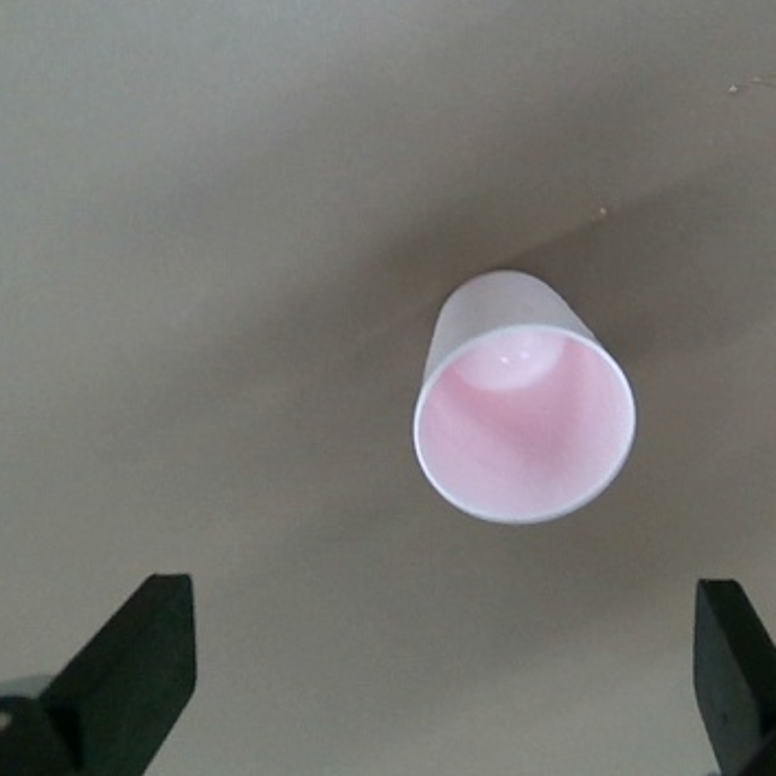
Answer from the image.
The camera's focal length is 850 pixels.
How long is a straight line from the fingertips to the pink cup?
The gap is 0.196 metres.
